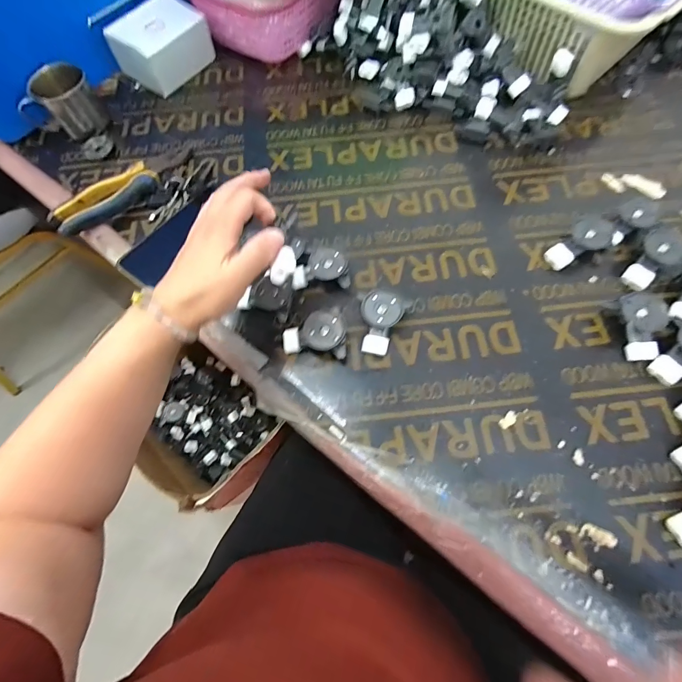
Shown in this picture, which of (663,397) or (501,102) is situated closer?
(663,397)

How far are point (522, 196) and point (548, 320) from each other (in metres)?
0.176

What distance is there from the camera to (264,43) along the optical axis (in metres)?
0.550

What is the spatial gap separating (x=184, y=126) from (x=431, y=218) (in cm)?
39.4

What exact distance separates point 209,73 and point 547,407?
67.9cm

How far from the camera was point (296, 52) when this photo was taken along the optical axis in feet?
1.880

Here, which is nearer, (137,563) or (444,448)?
(444,448)

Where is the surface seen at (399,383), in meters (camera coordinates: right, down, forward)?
(0.061, 0.045, 0.384)

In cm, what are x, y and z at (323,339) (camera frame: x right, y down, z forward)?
(-1.9, -0.2, 37.9)

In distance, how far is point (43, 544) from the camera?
262 mm

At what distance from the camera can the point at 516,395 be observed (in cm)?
37.5

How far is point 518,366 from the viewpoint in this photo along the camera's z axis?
38.7cm

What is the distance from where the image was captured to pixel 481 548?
32.3cm

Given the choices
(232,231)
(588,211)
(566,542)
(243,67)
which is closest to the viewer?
(232,231)

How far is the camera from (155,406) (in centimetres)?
33.9

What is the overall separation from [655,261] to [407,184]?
0.295m

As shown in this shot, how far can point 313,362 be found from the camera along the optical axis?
0.395 metres

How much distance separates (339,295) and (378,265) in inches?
2.49

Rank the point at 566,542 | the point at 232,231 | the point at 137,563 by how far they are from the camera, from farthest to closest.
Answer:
the point at 137,563, the point at 566,542, the point at 232,231

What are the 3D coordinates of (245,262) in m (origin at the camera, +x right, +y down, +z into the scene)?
(-0.075, -0.063, 0.283)

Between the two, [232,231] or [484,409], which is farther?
[484,409]

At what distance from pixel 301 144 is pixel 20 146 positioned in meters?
0.420

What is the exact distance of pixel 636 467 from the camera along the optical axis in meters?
0.349
